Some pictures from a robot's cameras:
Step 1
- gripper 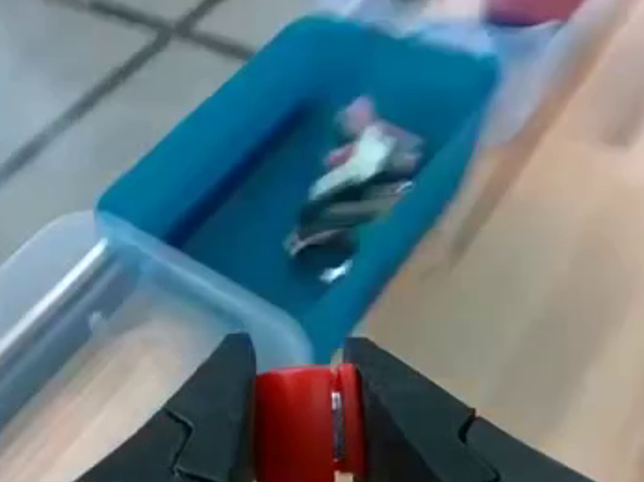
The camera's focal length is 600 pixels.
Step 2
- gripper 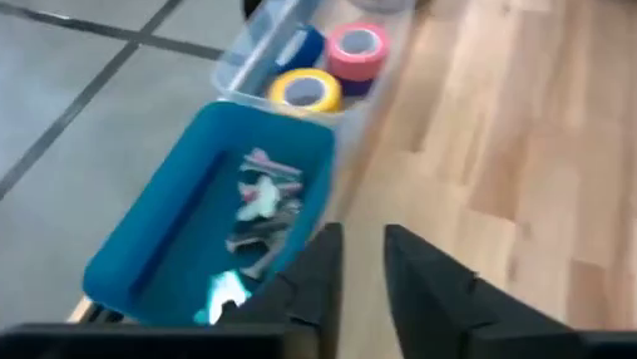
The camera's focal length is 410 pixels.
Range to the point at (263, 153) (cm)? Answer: 37.2 centimetres
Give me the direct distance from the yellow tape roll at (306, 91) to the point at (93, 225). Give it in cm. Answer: 131.0 centimetres
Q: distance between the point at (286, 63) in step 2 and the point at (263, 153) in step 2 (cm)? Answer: 12.1 centimetres
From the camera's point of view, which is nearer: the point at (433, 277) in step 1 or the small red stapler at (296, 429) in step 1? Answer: The small red stapler at (296, 429) in step 1
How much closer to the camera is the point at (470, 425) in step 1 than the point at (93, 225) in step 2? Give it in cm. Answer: 134.1 centimetres
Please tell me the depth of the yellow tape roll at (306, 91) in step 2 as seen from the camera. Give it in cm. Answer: 38.0 centimetres
